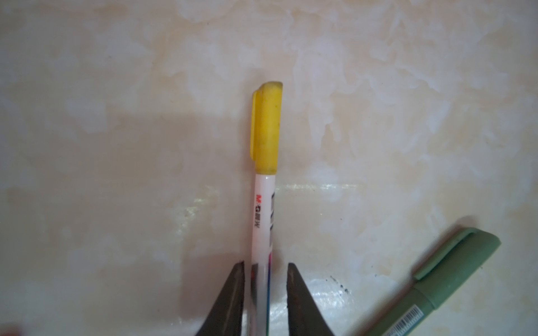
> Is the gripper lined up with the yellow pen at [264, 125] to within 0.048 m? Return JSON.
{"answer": false}
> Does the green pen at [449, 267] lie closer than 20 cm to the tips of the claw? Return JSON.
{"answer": true}
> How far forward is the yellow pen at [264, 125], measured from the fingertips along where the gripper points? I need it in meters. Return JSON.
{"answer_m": 0.030}
